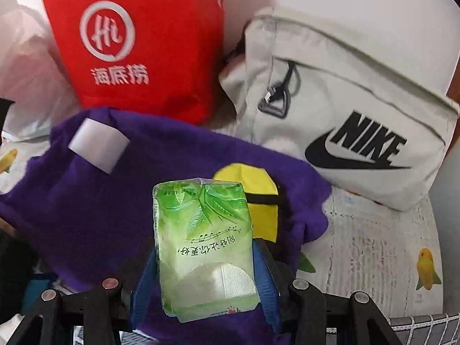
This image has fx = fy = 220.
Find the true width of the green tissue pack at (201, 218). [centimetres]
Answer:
5 centimetres.
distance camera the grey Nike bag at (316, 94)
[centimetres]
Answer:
18 centimetres.
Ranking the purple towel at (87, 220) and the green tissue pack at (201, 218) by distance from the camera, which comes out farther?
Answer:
The purple towel.
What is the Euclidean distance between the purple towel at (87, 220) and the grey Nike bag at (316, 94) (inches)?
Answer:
11 inches.
